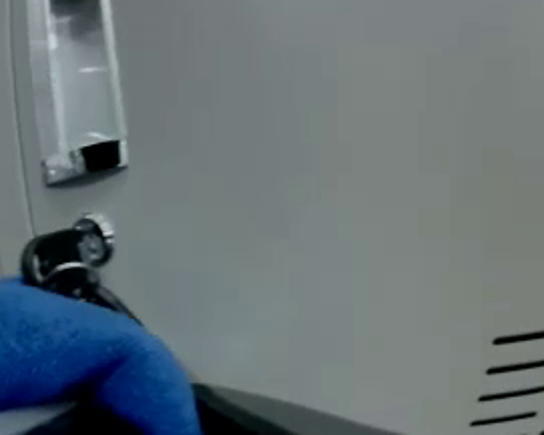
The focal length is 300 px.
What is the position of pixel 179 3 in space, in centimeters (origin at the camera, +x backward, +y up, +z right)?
(-9.1, 7.6, -2.7)

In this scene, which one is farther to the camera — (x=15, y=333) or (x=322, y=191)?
(x=322, y=191)

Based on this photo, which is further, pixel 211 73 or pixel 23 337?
pixel 211 73

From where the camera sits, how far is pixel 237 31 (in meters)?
0.092

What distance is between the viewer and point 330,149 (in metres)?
0.095

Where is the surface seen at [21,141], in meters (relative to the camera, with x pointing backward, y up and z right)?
(-0.102, 0.037, -0.108)

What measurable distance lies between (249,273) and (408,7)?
0.099 m

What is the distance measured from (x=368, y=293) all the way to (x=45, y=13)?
16.9cm

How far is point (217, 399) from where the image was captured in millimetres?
80

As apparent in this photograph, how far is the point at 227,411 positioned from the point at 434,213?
83mm

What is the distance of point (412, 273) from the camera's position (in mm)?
98

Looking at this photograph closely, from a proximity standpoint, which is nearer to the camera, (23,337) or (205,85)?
(23,337)

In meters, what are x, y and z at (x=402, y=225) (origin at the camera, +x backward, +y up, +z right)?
(-0.096, -0.002, 0.040)

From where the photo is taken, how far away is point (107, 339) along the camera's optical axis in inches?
2.73

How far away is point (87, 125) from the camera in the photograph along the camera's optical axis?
0.324 feet

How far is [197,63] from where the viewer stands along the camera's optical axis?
94 millimetres

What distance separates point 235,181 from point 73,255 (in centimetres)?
6.8

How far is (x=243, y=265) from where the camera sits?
0.334 ft

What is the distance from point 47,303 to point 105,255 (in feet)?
0.115

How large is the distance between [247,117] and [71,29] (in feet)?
0.273

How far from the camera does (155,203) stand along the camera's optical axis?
0.101 m
